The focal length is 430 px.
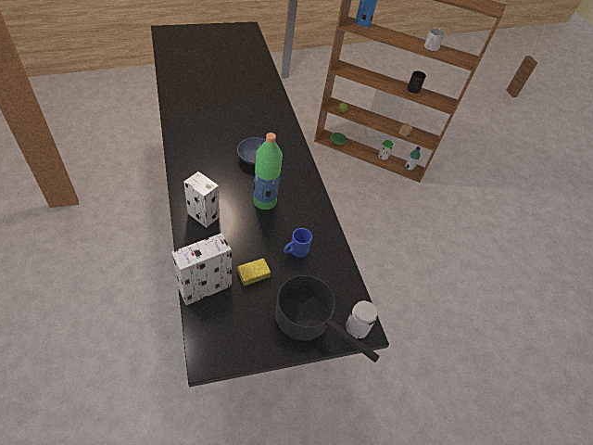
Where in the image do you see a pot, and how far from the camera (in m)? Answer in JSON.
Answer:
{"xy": [311, 310], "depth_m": 1.334}

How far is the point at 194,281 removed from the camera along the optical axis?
1.22 meters

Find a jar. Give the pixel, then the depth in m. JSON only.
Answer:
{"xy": [361, 319], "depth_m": 1.212}

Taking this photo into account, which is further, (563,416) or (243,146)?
(563,416)

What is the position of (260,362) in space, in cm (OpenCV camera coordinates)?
(-10.2, 39.7, 121.5)

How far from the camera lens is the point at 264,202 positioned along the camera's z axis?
5.054 feet

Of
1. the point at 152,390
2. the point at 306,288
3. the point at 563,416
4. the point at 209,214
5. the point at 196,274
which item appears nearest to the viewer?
the point at 196,274

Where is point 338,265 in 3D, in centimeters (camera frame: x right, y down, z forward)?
(14.2, 14.5, 145.6)

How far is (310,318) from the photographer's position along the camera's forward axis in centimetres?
131.6

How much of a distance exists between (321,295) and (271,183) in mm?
416

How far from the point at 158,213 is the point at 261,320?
1.63 meters

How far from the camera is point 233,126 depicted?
184.6 centimetres

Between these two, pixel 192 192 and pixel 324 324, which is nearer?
pixel 324 324

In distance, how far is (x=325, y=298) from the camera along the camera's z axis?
4.355 feet

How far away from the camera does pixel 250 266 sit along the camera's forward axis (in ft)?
4.49

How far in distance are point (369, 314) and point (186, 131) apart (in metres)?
1.09

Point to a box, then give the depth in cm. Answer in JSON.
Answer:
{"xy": [202, 198], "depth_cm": 137.9}

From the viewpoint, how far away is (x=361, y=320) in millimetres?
1213

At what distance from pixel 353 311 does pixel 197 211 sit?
61.8 cm

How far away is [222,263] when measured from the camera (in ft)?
4.03
